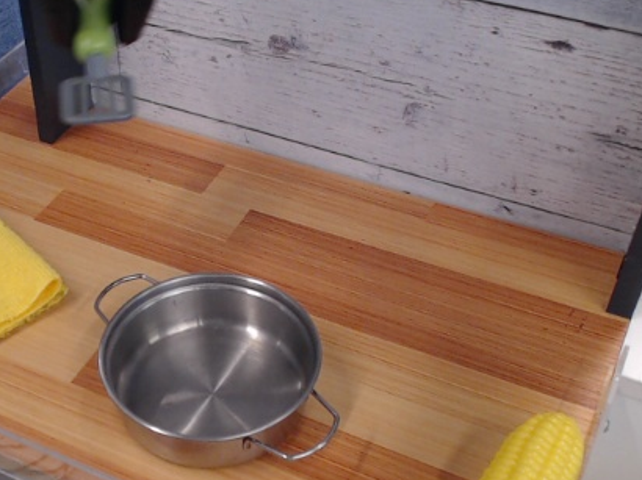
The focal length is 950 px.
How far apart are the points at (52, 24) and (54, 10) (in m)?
0.01
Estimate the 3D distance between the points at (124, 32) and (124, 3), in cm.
1.6
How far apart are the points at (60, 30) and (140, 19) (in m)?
0.04
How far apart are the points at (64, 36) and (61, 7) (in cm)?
2.5
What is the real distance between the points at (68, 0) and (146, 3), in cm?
3.6
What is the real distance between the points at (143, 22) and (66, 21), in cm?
3.6
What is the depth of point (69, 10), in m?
0.43
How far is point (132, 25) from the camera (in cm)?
44.9
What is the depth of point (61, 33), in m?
0.45
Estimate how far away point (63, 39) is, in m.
0.45
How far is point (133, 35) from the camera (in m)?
0.46
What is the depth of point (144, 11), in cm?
43.9
